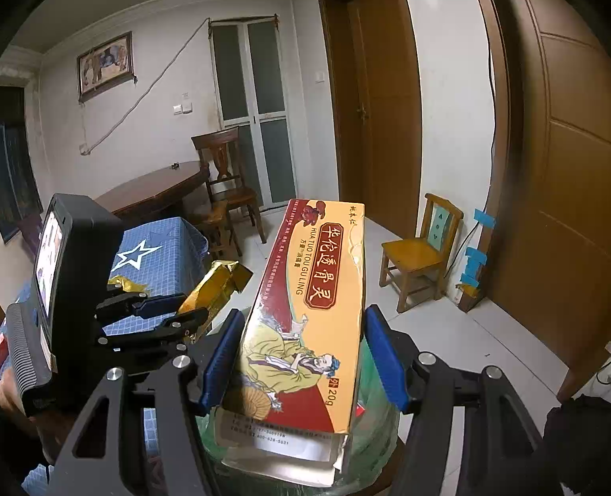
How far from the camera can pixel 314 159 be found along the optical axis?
225.7cm

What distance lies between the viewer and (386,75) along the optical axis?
1.280 m

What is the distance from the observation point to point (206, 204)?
78.63 inches

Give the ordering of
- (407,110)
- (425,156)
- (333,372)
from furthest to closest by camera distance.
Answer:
1. (407,110)
2. (425,156)
3. (333,372)

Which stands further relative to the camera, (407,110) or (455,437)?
(407,110)

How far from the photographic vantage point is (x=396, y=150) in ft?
4.873

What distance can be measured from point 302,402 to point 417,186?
1.321 metres

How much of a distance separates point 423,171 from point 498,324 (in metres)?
0.905

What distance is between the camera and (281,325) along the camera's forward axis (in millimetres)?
106

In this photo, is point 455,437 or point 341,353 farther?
point 455,437

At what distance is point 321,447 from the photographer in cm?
7.2

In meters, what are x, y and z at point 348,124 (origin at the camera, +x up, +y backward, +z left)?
(0.972, -1.718, -0.337)

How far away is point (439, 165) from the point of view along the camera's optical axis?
3.271 ft

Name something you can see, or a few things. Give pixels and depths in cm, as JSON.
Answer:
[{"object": "crumpled gold packet", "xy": [216, 287], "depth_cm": 22.0}, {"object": "long orange box", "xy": [307, 321], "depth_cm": 10.8}, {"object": "green-lined bin", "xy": [372, 432], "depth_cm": 16.3}]

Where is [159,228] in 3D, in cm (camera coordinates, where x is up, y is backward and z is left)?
(5.6, -58.7, 40.3)

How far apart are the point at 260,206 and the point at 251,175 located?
1.136ft

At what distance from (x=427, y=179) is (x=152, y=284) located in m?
1.227

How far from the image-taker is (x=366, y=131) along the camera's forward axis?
171.1 cm
